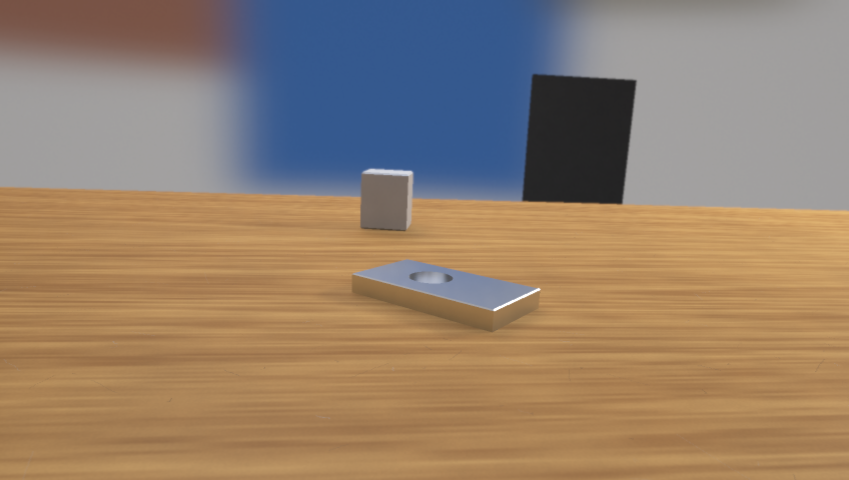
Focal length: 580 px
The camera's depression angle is 12°.
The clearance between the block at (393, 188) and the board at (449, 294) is 12.1 cm.
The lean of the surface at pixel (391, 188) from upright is 0°.
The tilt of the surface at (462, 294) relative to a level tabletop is 0°.
